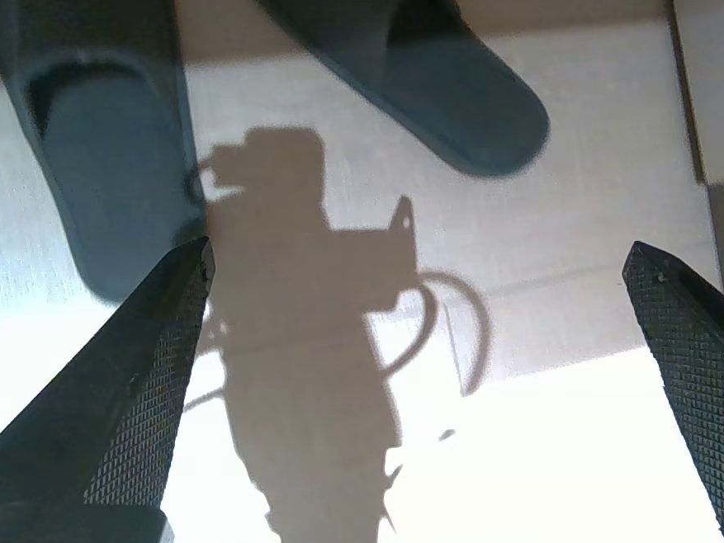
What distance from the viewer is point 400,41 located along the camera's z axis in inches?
13.52

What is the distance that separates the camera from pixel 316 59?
1.105ft

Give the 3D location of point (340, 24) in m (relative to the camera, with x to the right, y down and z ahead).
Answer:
(-0.013, -0.155, 0.333)

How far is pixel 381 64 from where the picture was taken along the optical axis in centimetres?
34.1

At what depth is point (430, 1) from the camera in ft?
1.141

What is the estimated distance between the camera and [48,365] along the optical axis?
0.996 feet

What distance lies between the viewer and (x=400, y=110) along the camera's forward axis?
0.344 metres

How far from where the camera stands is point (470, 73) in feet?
1.156

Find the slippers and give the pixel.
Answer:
(101, 140)

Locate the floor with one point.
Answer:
(554, 436)

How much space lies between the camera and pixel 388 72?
34.2cm
